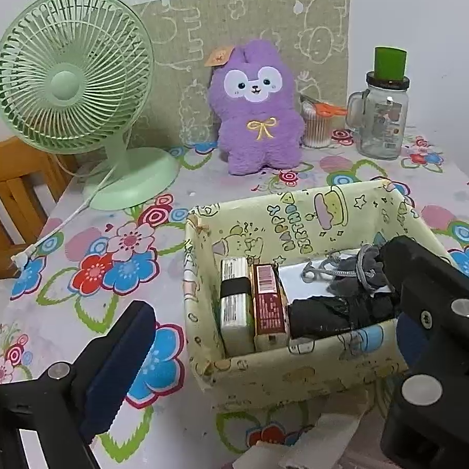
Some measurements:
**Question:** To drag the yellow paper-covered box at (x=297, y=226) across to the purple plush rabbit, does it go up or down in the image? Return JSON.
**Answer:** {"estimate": "up"}

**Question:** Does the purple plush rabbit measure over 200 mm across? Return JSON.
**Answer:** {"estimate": false}

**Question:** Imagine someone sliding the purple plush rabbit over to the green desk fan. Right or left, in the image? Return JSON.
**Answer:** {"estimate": "left"}

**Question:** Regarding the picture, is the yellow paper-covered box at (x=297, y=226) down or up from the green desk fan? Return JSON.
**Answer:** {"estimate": "down"}

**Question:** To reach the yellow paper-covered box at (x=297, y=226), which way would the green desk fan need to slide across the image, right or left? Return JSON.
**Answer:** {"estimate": "right"}

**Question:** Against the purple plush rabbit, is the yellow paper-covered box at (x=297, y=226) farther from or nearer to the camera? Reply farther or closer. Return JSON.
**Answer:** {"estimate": "closer"}

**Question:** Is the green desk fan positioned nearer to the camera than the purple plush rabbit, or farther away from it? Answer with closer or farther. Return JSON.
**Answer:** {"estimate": "closer"}

